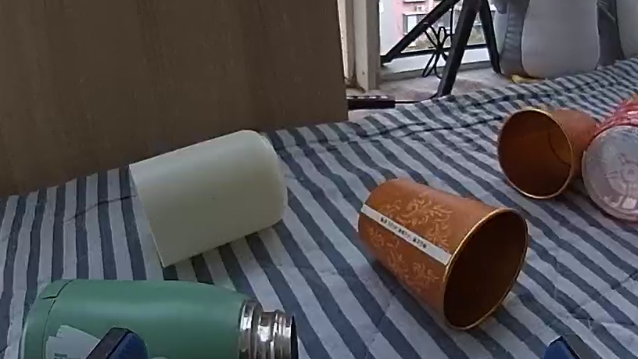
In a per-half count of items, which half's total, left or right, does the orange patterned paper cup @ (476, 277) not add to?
Left
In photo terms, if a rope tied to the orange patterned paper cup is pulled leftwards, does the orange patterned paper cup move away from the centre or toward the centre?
Toward the centre
